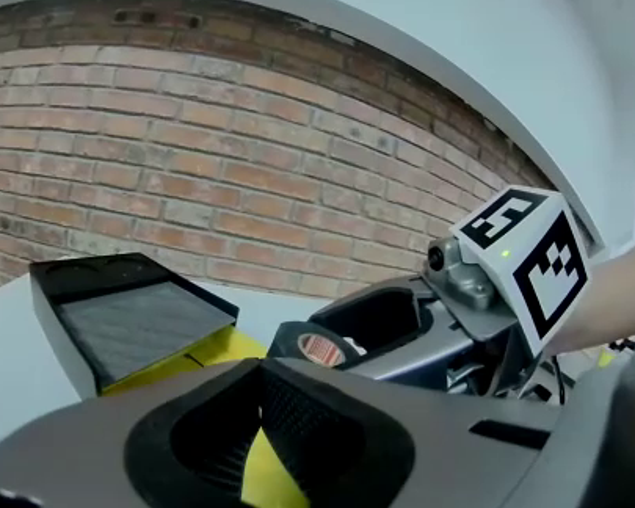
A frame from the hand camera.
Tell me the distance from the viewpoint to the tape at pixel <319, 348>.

0.181 metres

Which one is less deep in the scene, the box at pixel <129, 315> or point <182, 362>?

the box at pixel <129, 315>

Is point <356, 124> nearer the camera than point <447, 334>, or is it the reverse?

point <447, 334>

